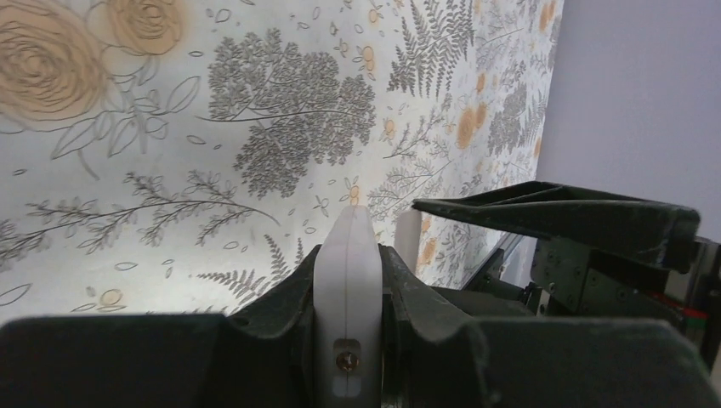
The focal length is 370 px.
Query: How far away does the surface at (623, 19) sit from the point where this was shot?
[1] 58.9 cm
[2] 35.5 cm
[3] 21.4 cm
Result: 1
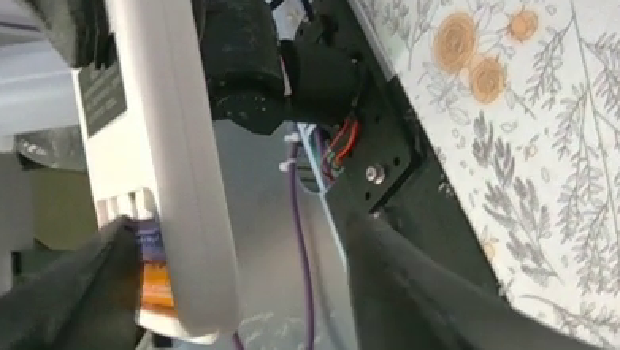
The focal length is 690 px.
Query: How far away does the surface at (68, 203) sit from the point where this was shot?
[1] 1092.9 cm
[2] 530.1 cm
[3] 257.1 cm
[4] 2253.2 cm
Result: 3
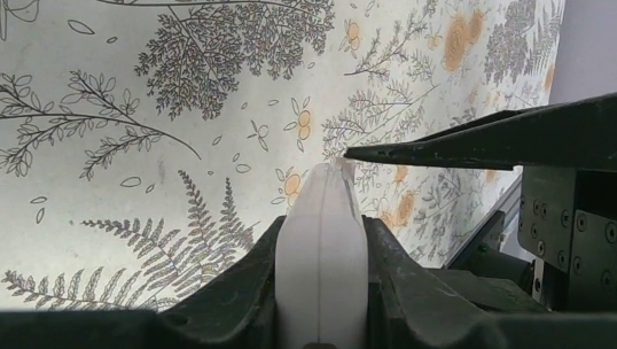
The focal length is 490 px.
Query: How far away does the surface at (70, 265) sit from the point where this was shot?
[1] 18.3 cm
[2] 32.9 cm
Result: 1
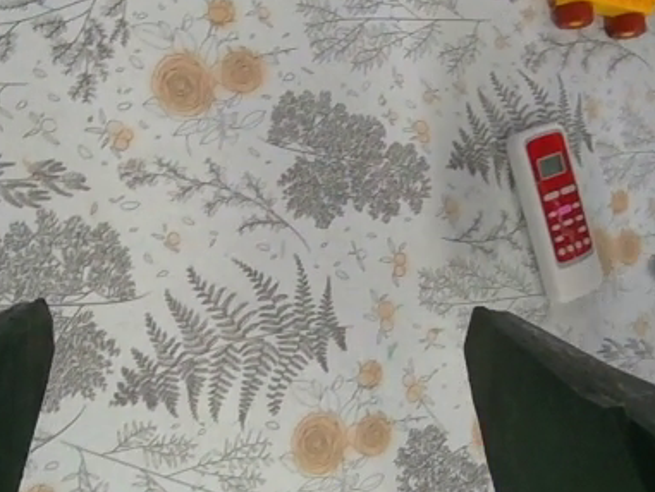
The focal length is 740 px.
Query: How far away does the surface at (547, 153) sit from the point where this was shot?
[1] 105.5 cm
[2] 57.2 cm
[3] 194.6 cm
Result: 2
